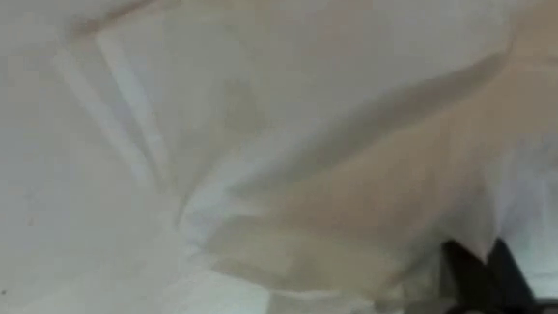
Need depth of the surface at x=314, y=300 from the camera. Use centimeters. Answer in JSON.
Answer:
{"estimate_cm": 18.7}
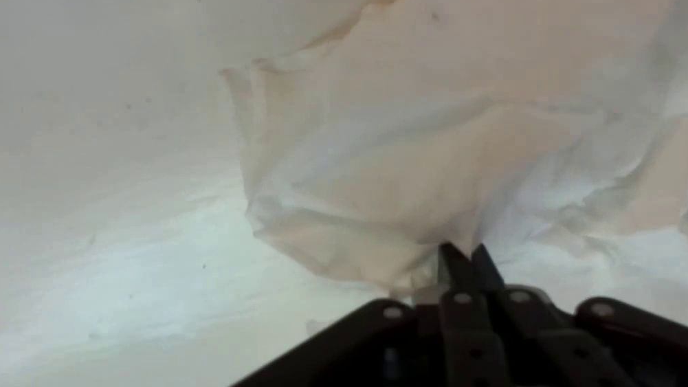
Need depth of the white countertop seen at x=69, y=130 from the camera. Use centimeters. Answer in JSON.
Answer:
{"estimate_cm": 20.0}
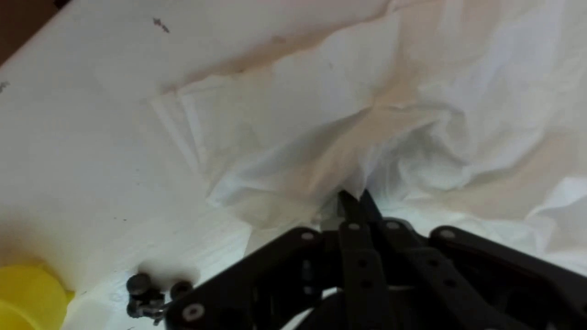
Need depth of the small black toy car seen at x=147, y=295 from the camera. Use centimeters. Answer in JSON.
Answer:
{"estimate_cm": 20.1}
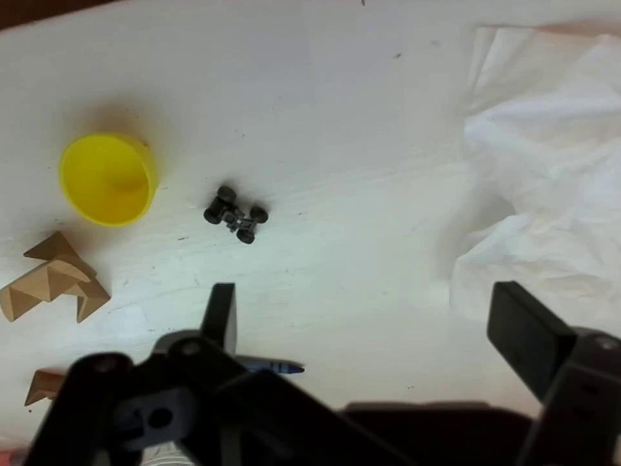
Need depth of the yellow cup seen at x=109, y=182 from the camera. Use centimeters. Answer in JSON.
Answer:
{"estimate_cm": 31.0}
